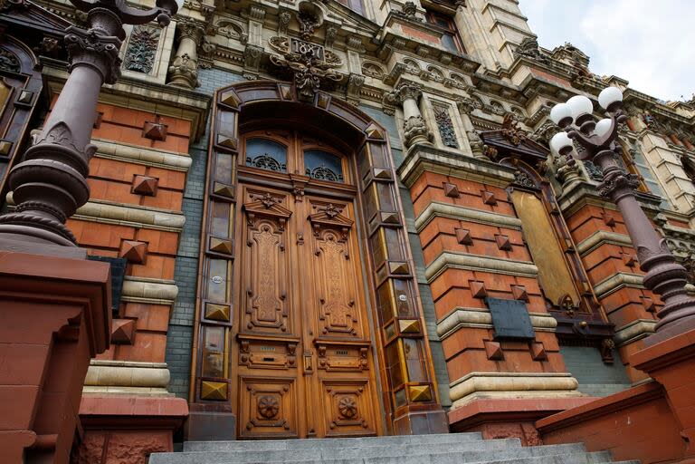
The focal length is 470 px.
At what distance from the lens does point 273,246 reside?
847 centimetres

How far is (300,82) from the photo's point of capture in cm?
986

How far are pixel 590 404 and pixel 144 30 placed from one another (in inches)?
367

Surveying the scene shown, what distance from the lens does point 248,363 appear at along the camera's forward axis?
7.19m

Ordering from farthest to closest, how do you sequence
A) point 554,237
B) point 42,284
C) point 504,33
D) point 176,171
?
point 504,33
point 554,237
point 176,171
point 42,284

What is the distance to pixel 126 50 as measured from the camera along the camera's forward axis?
826 cm

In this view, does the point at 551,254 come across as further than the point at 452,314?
Yes

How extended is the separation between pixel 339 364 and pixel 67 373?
16.9ft

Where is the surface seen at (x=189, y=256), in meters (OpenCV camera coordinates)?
(-2.36, 0.36, 7.11)

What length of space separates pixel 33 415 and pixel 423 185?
7.55 meters

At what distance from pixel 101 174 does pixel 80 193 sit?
128 inches

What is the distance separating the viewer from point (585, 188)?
1168 centimetres

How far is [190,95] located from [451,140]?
5.60 meters

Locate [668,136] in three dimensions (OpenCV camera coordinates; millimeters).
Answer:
(12707, -3782, 18797)

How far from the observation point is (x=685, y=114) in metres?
20.4

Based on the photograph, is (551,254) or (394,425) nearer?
(394,425)

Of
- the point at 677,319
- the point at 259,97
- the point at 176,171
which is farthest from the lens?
the point at 259,97

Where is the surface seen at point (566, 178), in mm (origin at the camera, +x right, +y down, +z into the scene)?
(5721, -1386, 12422)

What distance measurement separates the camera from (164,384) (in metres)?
5.42

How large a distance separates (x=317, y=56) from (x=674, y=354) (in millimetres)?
8810

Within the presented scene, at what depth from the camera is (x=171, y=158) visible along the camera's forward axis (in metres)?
7.19

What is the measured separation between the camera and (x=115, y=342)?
17.9ft
